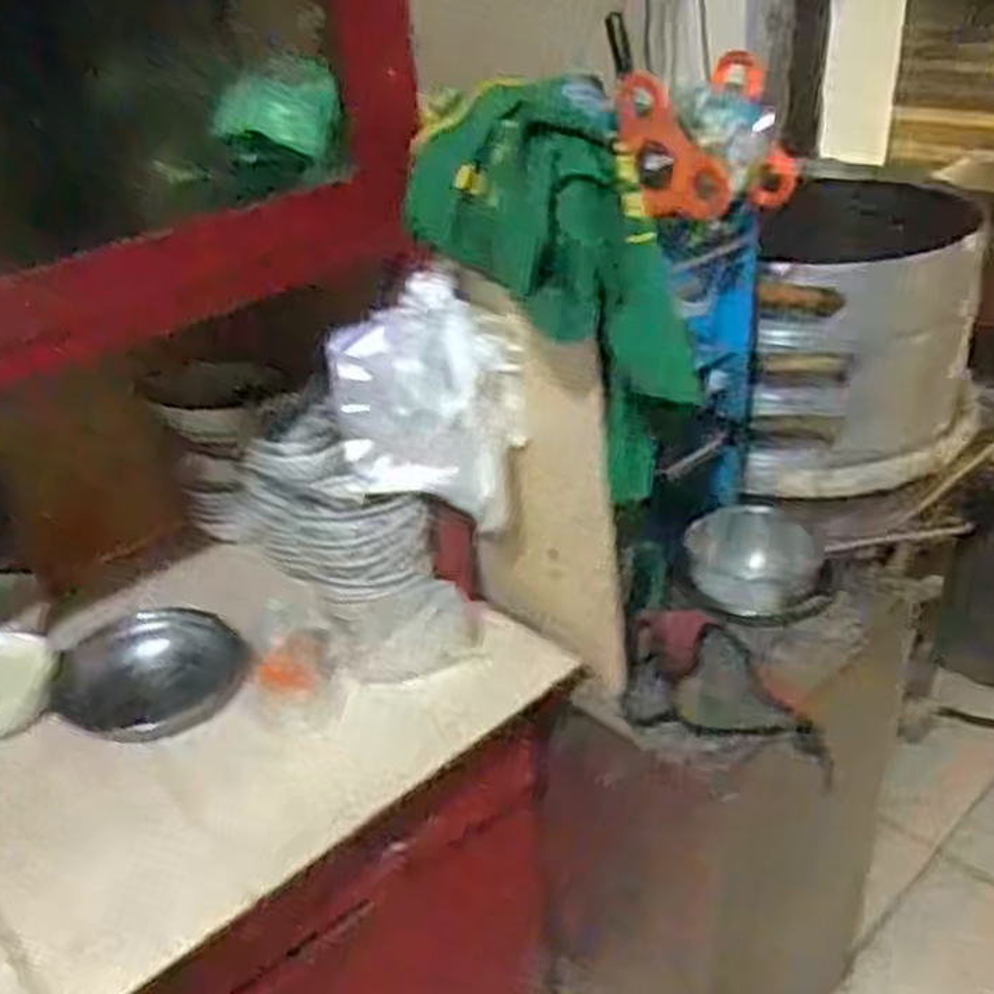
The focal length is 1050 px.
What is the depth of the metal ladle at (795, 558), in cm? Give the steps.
Edges: (683, 534), (966, 534)
Physical size ~ 36.4 cm
Size in pixels = 966 - 683 = 283 px
Distance = focal length * physical size / size in pixels = 1050 * 36.4 / 283 = 135.1 cm
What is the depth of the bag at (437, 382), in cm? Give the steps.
Edges: (440, 262), (440, 500)
Physical size ~ 24.6 cm
Size in pixels = 500 - 262 = 238 px
Distance = focal length * physical size / size in pixels = 1050 * 24.6 / 238 = 108.5 cm
